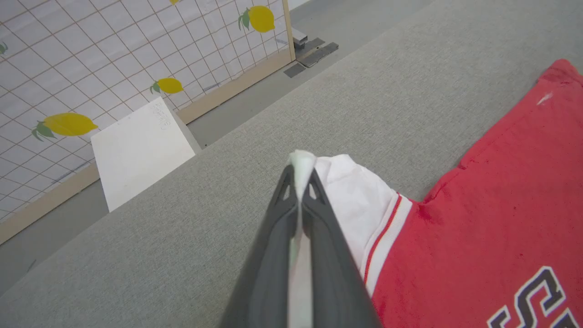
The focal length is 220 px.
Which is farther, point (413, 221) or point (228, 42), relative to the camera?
point (228, 42)

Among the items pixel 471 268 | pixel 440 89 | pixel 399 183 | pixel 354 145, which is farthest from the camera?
pixel 440 89

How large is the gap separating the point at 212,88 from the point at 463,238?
0.748 metres

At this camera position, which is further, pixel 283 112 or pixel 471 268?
pixel 283 112

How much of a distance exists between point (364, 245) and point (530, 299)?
0.120m

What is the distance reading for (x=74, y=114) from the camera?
53.3 cm

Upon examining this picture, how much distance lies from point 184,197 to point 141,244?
5.7 centimetres

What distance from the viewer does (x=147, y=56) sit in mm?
554

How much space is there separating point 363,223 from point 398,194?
4.1 cm

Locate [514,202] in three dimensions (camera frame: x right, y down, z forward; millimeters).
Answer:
(184, 37, 174)

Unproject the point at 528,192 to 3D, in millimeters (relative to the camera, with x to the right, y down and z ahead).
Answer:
(199, 30, 176)

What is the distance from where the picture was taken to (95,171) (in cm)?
67.4

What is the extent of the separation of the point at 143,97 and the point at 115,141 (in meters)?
0.143

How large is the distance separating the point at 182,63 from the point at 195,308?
24.96 inches

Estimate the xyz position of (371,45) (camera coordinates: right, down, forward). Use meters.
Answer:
(0.119, -0.163, 0.322)

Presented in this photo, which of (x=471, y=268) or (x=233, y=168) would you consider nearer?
(x=471, y=268)

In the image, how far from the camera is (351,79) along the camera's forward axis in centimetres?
28.5

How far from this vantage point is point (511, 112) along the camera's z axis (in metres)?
0.215

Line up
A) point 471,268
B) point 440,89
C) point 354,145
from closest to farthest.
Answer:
point 471,268 → point 354,145 → point 440,89

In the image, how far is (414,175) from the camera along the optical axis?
198 mm

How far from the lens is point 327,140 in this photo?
0.234 meters

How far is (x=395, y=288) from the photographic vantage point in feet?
0.512

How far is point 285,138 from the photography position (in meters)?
0.248
